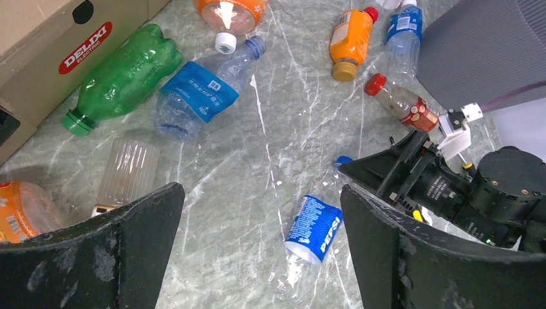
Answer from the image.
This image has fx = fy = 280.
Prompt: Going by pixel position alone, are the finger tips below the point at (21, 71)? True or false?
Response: True

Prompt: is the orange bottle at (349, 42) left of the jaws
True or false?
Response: False

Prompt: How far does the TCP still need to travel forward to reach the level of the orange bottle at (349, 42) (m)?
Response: ~0.367 meters

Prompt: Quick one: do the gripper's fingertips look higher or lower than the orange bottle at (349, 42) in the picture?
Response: Lower

